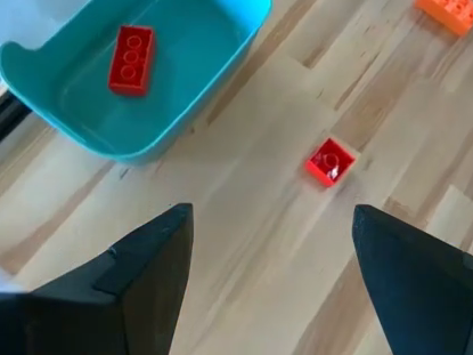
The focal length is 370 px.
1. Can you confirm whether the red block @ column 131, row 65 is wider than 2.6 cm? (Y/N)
Y
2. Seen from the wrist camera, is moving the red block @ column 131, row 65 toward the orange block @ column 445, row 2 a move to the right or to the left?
right
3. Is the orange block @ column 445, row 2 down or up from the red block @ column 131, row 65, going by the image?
up
